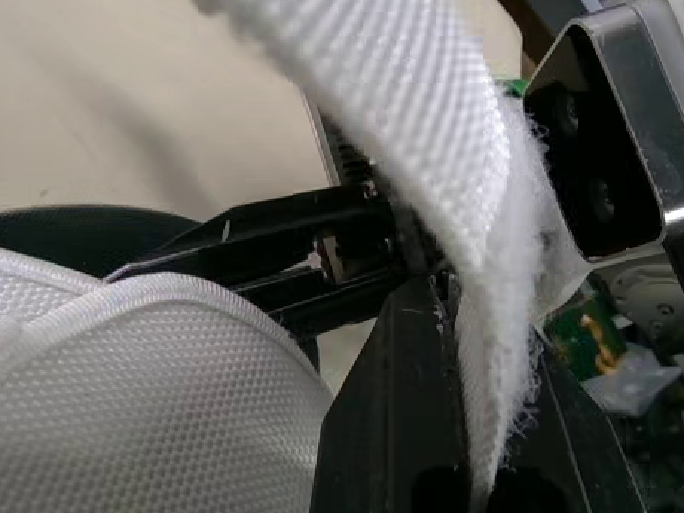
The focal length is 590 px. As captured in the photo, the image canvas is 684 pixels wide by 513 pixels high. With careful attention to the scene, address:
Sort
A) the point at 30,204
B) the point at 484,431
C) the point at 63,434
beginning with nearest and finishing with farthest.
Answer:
the point at 484,431 < the point at 63,434 < the point at 30,204

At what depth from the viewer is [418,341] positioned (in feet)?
0.233

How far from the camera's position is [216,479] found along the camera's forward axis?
0.091m

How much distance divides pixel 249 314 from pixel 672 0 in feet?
0.283

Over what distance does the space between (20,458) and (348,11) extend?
0.071 metres

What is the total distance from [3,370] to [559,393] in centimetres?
7.3

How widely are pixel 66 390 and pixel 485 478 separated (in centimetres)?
6.0

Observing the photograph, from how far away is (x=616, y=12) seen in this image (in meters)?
0.089

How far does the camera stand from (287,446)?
9.8 cm

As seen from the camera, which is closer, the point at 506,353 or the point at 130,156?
the point at 506,353

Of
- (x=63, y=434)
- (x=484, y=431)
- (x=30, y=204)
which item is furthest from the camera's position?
(x=30, y=204)

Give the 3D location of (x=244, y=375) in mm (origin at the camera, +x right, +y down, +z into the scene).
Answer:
(-16, 20, 99)

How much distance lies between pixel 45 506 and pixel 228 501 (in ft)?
0.081

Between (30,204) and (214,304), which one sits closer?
(214,304)

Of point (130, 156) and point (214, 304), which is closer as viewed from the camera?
point (214, 304)

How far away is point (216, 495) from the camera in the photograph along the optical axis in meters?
0.091

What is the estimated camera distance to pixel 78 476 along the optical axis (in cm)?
8.3

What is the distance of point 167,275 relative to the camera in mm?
100

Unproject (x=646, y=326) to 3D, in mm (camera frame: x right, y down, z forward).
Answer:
(117, 27, 216)

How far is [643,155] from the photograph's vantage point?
0.087 m

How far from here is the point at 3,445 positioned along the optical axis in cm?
8.0

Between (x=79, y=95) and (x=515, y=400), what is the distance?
160 millimetres

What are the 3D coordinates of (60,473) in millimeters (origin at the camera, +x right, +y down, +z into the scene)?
(-38, 30, 82)
